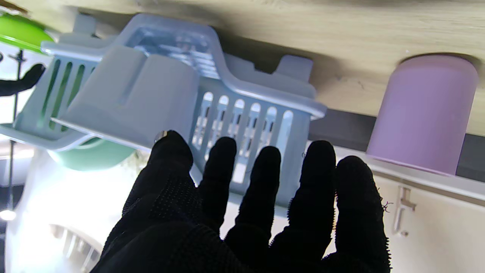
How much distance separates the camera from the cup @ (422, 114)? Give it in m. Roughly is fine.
The depth of the cup @ (422, 114) is 0.18 m.

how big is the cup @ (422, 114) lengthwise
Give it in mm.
Based on the photo, the length of the cup @ (422, 114) is estimated at 106 mm.

